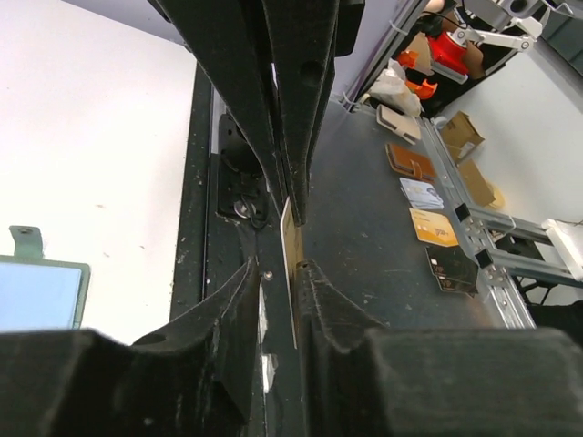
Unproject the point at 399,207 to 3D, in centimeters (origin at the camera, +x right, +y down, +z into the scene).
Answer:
(19.3, -2.9, 65.1)

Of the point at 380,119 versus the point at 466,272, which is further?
the point at 380,119

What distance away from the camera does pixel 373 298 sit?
0.49m

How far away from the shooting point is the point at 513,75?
2.33 meters

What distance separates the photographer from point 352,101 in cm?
78.1

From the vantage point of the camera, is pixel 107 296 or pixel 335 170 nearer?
pixel 107 296

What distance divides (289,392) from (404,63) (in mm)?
806

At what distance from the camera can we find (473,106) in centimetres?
259.4

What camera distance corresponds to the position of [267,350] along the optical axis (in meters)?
0.38

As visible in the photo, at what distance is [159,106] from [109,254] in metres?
0.26

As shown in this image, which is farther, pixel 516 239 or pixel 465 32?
pixel 465 32

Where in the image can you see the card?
[290,232]

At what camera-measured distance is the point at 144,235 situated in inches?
15.61

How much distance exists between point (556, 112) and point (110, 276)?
2488mm

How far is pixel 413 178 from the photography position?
720 millimetres

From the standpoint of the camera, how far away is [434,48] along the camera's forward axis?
122.9 cm

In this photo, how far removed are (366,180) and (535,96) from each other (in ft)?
7.04

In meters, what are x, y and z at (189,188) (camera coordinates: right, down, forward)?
(-0.137, -0.044, 0.464)
